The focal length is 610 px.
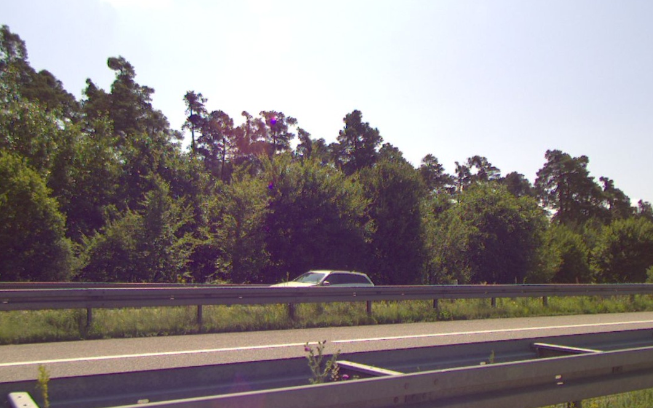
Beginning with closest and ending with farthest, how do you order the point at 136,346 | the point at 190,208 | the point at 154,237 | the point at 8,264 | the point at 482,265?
the point at 136,346 → the point at 8,264 → the point at 154,237 → the point at 190,208 → the point at 482,265

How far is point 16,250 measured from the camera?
23.0 m

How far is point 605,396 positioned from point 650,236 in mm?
61546

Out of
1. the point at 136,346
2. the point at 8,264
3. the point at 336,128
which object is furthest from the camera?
the point at 336,128

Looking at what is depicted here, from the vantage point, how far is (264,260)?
34023 mm

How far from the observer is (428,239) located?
4249cm

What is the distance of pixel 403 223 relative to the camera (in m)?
36.4

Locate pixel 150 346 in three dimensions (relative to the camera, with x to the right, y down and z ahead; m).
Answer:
(-2.46, 1.91, 8.13)

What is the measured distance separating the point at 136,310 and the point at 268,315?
3.24m

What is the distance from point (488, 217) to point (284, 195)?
1895 cm

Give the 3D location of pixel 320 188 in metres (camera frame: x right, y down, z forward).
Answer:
(-0.40, -0.75, 32.57)

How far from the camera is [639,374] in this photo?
4589 mm

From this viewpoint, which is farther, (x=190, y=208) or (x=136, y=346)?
(x=190, y=208)

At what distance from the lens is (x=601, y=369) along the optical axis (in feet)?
14.6

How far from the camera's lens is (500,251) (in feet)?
146

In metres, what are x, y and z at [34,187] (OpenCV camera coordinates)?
(-11.07, -0.61, 22.06)

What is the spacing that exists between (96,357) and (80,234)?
21557mm

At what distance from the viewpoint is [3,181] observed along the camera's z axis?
22005mm

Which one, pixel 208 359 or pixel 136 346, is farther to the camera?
pixel 136 346

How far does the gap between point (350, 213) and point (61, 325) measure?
24.9m

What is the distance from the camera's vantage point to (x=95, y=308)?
983 cm

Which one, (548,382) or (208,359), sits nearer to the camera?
(548,382)

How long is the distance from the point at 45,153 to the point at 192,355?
94.2 feet
